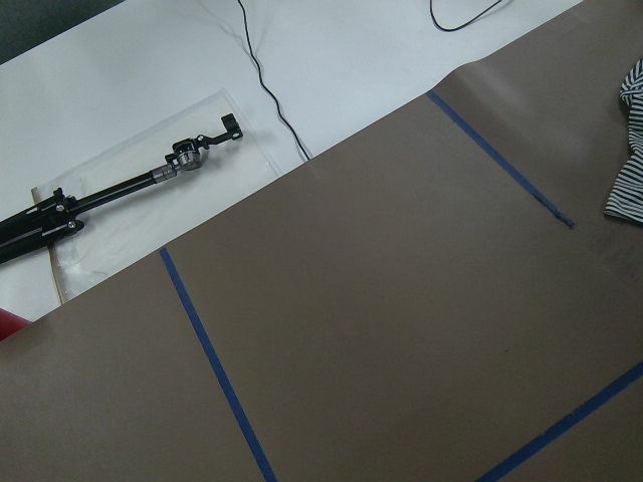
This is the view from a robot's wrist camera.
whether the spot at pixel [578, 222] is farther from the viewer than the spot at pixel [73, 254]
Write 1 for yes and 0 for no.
0
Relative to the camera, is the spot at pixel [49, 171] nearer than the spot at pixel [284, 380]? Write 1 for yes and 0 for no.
0
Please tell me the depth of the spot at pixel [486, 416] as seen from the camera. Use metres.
Depth: 0.439 m.
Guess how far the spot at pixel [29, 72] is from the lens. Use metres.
Somewhere near 0.932 m.
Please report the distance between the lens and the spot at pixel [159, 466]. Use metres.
I'd estimate 0.464 m.
